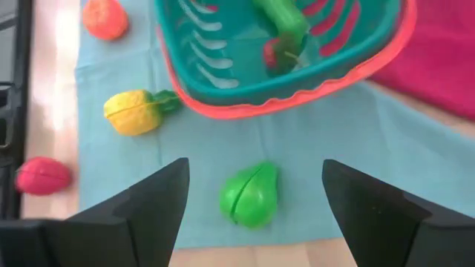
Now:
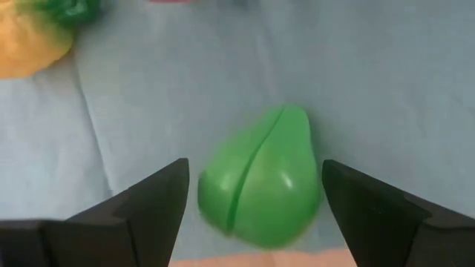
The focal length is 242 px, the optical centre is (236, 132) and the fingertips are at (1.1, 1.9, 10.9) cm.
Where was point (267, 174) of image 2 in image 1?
[252, 192]
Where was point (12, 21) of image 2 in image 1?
[145, 111]
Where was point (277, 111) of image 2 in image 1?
[261, 165]
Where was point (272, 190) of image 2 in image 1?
[254, 198]
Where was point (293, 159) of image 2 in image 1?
[265, 186]
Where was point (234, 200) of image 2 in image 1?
[236, 201]
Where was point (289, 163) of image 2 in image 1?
[263, 190]
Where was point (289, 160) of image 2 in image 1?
[263, 188]
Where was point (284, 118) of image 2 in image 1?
[263, 168]
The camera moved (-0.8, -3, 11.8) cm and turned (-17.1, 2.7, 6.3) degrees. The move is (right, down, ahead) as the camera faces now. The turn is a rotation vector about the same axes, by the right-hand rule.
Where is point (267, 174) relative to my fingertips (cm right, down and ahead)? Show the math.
Match in image 1: (252, 192)
Lens distortion: small
With the camera's turn undone = (252, 192) rotated by (17.1, -2.7, -6.3) degrees = (243, 117)
Disparity in y = 117 - 174 = -57 px
Pixels from centre = 117 - 132 = -15 px
Depth = (focal length * move down - pixels from centre * move ahead) / disparity = (242 * (-3) - (-15) * 11.8) / (-57) = (-726 - (-177)) / (-57) = -549 / (-57) = 9.6 cm
Right of the camera = (x - centre x) * depth / focal length = (267 - 236) * 9.6 / 242 = 1.2 cm
Down from the camera = (y - centre y) * depth / focal length = (174 - 132) * 9.6 / 242 = 1.7 cm
From the fingertips = (right, down, depth) - fingertips = (1.2, 1.7, 9.6) - (1.1, 1.9, 10.9) = (0.1, -0.2, -1.3) cm
Is that point where the fingertips would close? yes
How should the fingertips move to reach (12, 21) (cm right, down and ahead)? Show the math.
Match in image 1: (145, 111)
Lens distortion: small
With the camera's turn undone = (145, 111) rotated by (17.1, -2.7, -6.3) degrees = (119, 45)
Disparity in x = 119 - 12 = 107 px
Pixels from centre = 119 - 236 = -117 px
Depth = (focal length * move right - pixels from centre * move ahead) / disparity = (242 * (-0.8) - (-117) * 11.8) / 107 = (-193.6 - (-1380.6)) / 107 = 1187 / 107 = 11.1 cm
Right of the camera = (x - centre x) * depth / focal length = (12 - 236) * 11.1 / 242 = -10.3 cm
Down from the camera = (y - centre y) * depth / focal length = (21 - 132) * 11.1 / 242 = -5.1 cm
From the fingertips = (right, down, depth) - fingertips = (-10.3, -5.1, 11.1) - (1.1, 1.9, 10.9) = (-11.4, -7.0, 0.2) cm
Is that point where the fingertips would close? no
